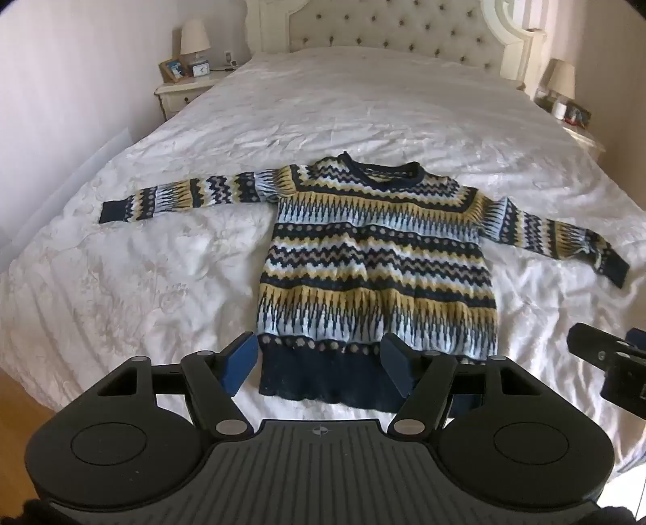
Operator: How far is the spot at pixel (472, 129) from the spot at pixel (246, 323) (cm)? Roughly is fine. Answer in JSON.
Robot: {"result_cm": 93}
Operator: So how far away from us is the spot at pixel (472, 129) in this picture (cm)? Roughly is fine. Answer in JSON.
Robot: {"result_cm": 84}
Operator: Looking at this photo, is the spot at pixel (246, 323) or the spot at pixel (472, 381) farther from where the picture was taken? Answer in JSON.
Robot: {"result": "spot at pixel (246, 323)"}
